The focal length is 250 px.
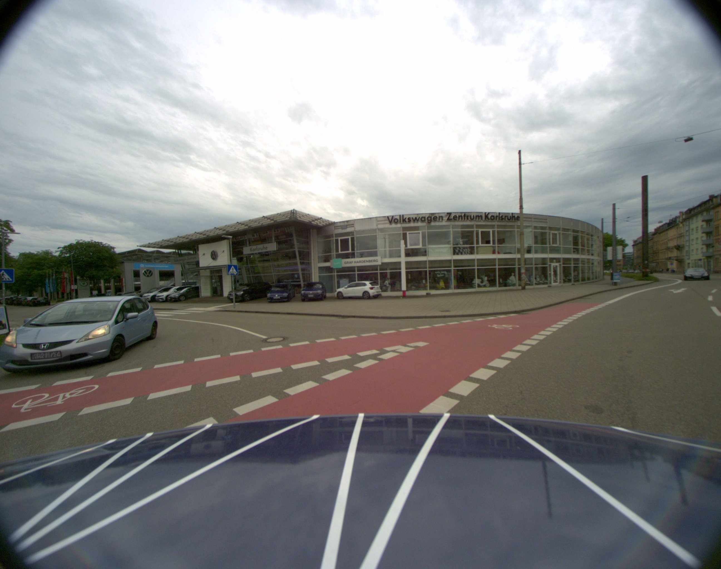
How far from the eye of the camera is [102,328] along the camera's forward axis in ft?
19.0

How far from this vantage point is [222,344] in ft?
25.2

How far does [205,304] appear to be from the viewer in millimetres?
23837

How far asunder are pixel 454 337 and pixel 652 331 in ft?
17.6

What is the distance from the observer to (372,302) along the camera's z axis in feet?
59.7

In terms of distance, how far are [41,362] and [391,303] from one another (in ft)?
49.0

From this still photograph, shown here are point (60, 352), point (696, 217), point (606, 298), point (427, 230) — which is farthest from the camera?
point (696, 217)

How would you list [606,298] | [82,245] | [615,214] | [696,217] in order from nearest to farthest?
[606,298], [615,214], [82,245], [696,217]

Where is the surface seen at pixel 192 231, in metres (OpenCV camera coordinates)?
(-16.87, -5.53, 25.28)

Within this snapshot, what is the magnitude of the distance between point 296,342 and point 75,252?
58.9 m

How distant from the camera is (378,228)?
23187 millimetres

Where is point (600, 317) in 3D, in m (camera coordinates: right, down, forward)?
(8.80, 1.13, 9.33)

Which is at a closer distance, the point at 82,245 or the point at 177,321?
the point at 177,321

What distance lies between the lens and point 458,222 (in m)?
22.6

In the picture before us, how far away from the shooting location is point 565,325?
27.7ft

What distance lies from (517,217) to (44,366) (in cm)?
2873

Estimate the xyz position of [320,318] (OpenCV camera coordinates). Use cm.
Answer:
(-210, 161, 1294)

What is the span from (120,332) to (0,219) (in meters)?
58.6

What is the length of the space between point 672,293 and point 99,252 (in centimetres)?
7130

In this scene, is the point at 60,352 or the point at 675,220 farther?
the point at 675,220

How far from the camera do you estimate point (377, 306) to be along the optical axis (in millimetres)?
15730

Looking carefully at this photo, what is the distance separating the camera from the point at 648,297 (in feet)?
47.4

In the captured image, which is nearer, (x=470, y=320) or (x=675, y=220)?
(x=470, y=320)
